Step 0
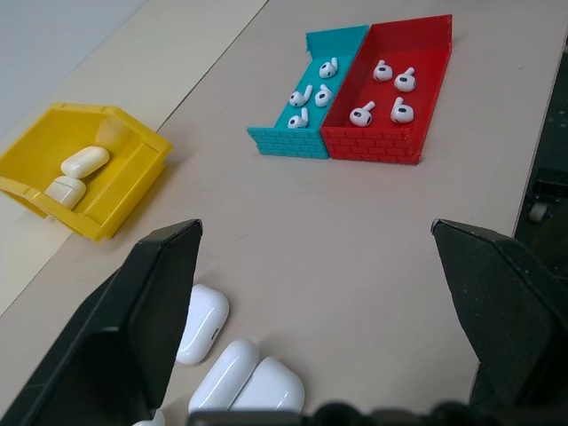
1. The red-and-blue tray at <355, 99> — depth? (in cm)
31.5 centimeters.
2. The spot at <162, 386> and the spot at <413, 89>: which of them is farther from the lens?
The spot at <413, 89>.
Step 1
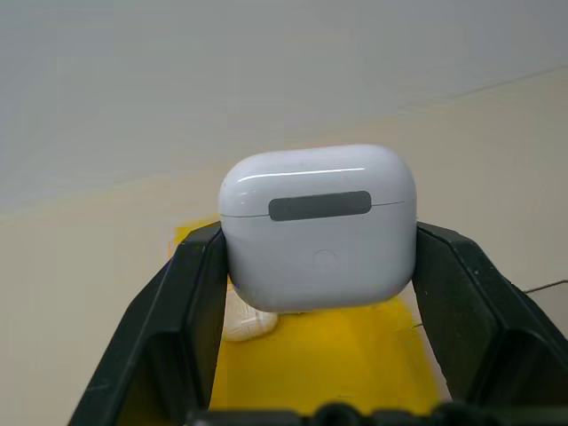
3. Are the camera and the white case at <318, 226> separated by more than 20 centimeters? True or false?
False.
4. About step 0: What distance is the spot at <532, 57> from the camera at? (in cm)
27.1 centimeters.
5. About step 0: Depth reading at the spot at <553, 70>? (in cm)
25.7 centimeters.
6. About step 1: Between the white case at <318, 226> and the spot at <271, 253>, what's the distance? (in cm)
1.3 centimeters.
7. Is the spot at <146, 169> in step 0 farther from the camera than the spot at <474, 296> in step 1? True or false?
True.
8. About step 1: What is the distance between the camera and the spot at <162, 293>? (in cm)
6.6 centimeters.
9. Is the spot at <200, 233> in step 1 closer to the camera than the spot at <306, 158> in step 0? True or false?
True.
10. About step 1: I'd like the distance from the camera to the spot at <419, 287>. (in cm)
9.0 centimeters.
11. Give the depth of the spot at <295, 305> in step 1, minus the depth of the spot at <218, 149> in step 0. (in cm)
-26.4 centimeters.
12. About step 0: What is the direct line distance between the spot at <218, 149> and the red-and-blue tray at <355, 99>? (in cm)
14.1 centimeters.
